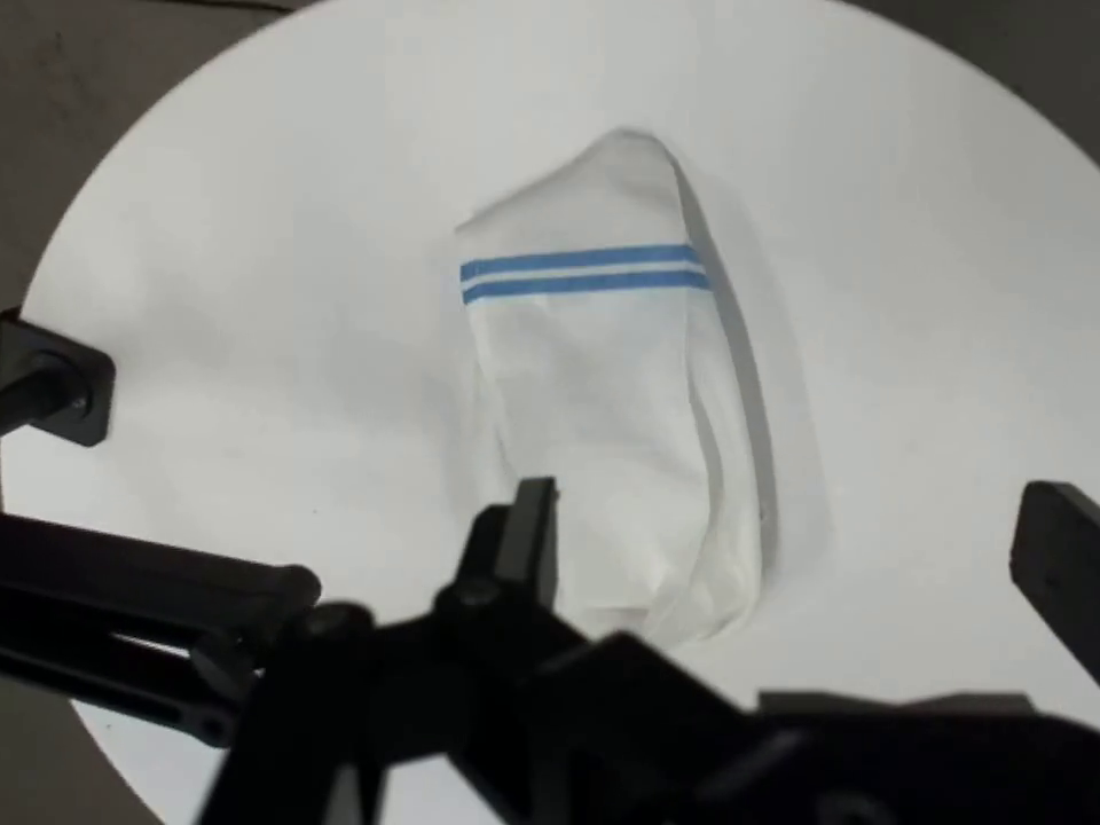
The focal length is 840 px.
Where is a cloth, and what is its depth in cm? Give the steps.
Pixel: (595, 354)
Opposite edges: (564, 165), (678, 646)
Apparent span = sqrt((678 - 564)**2 + (646 - 165)**2) = 494 px
Actual span ~ 31.0 cm
Distance from the camera = focal length * actual span / apparent span = 840 * 31.0 / 494 = 52.7 cm
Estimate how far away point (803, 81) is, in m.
0.47
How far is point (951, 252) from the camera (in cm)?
49.3
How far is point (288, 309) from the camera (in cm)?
55.6
